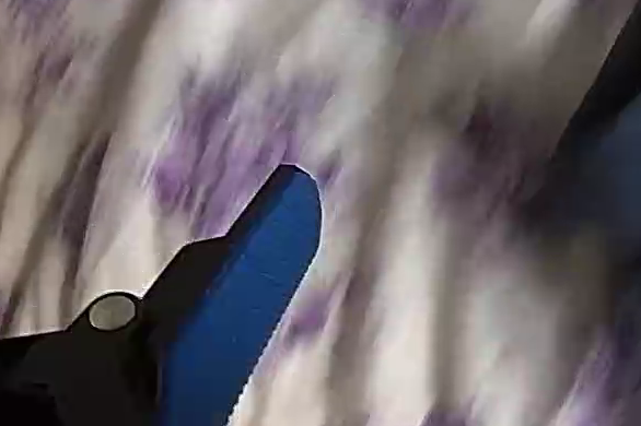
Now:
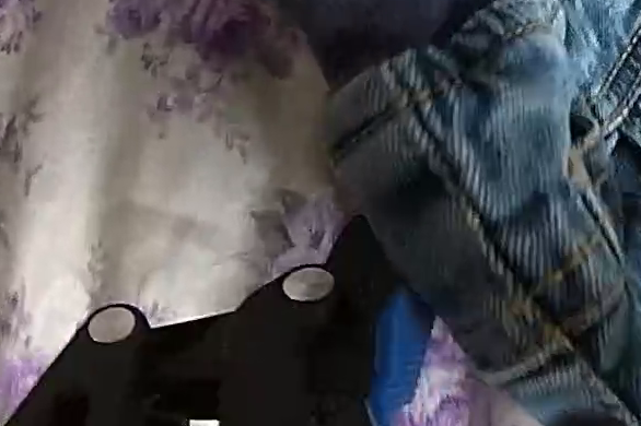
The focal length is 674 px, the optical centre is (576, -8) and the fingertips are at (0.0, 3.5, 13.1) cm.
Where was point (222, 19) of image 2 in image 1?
[531, 190]
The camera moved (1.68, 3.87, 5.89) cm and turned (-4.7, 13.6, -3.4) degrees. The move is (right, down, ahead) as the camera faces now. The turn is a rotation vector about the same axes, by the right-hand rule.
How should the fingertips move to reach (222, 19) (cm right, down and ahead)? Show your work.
Match in image 1: (531, 190)
Lens distortion: too large to triangulate
Depth ≈ 14.6 cm
Right of the camera ≈ -8.5 cm
Down from the camera ≈ 0.7 cm
Offset = (right, down, depth) - fingertips = (-8.5, 0.7, 14.6) - (0.0, 3.5, 13.1) = (-8.5, -2.8, 1.5) cm
Is that point where the fingertips would close? no
